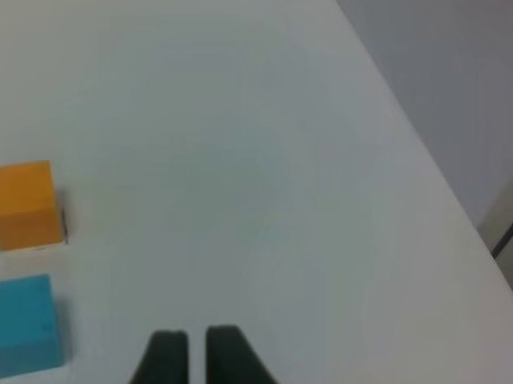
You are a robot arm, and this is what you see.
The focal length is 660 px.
How far does the orange block sit from the gripper fingertips, in cm? A rough figure will do.
=> 30 cm.
Tell me the along-axis distance from the gripper's tips to the blue cube. In cm, please. A rough figure will do.
=> 21 cm.
can u tell if the blue cube is left or right of gripper
=> Left.
